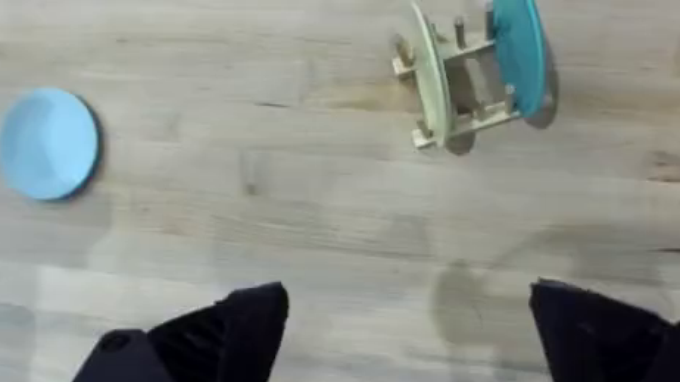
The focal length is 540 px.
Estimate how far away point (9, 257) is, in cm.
56.7
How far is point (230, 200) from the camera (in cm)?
52.8
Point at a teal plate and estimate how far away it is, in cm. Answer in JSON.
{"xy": [517, 56], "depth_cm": 42.1}
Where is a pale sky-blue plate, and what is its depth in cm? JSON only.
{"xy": [47, 143], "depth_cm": 55.5}
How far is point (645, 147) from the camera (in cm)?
46.7
